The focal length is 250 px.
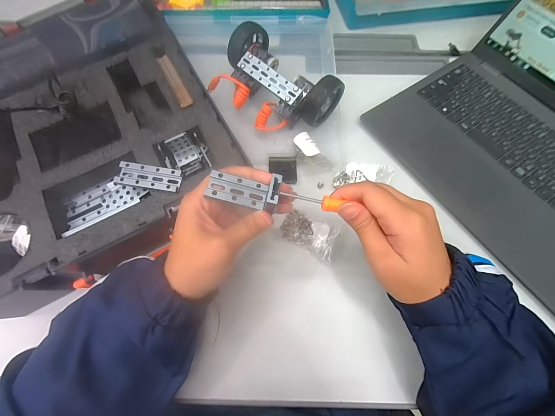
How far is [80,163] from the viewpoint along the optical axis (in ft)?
0.853

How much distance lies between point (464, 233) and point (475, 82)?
0.814 feet

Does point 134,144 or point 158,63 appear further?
point 158,63

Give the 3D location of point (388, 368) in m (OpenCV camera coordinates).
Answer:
(0.114, 0.164, 0.256)

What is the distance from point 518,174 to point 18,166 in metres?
0.583

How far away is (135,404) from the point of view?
0.206 m

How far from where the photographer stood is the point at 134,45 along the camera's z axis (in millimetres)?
312

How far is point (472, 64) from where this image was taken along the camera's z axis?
0.402m

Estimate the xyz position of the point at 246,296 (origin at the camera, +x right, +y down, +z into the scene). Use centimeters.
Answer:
(-3.5, 9.9, 28.0)

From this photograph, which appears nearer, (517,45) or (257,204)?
(257,204)

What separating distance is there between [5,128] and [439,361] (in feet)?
1.564

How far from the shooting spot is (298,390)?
0.819 ft

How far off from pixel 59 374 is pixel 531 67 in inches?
25.66

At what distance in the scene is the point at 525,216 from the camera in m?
0.303

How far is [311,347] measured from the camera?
26.4 cm

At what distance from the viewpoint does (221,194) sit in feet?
0.651

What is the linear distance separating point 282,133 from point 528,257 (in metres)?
0.335

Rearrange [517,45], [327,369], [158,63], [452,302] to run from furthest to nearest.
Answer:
[517,45] > [158,63] > [327,369] > [452,302]

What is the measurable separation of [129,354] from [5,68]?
48.8 cm

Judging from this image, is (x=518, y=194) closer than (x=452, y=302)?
No

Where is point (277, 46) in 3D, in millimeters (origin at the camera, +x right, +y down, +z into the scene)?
(0, -276, 429)

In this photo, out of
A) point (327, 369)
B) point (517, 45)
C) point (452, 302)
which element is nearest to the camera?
point (452, 302)

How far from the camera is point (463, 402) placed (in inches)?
7.47
